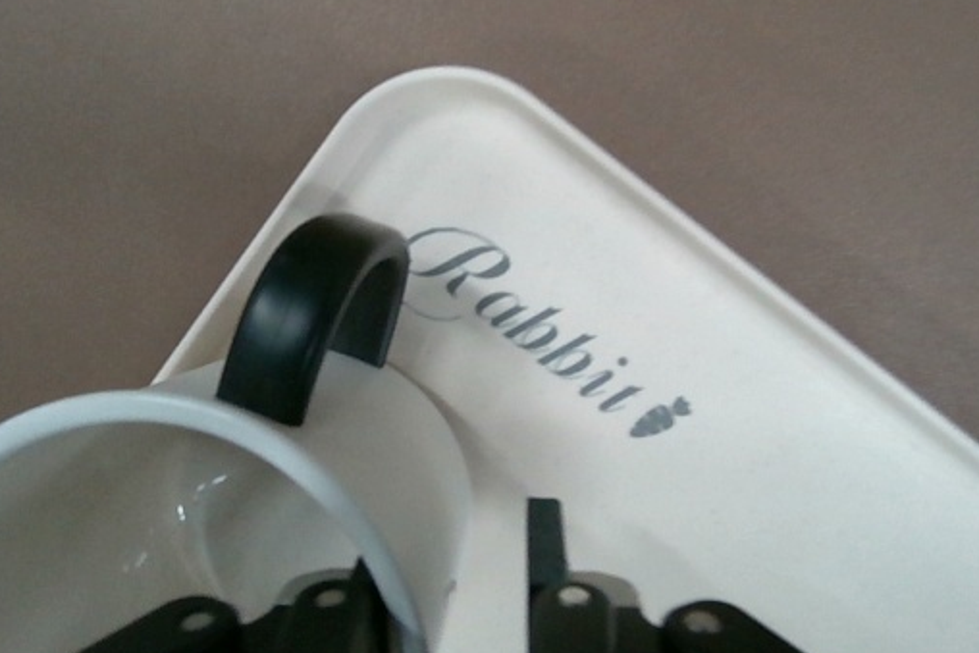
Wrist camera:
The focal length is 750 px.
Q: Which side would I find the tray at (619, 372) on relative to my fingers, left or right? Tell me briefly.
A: Right, I think.
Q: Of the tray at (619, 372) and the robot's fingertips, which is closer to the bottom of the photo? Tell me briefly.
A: The robot's fingertips are nearer the bottom of the photo than the tray at (619, 372).
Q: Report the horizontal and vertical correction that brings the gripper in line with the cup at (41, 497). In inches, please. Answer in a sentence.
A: I'd say 3.1in to the left and 1.0in up.
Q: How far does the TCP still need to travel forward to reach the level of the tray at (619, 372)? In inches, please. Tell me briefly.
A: The tray at (619, 372): 1.2in.
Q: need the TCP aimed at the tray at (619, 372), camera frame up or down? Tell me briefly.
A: Up, in its own frame.
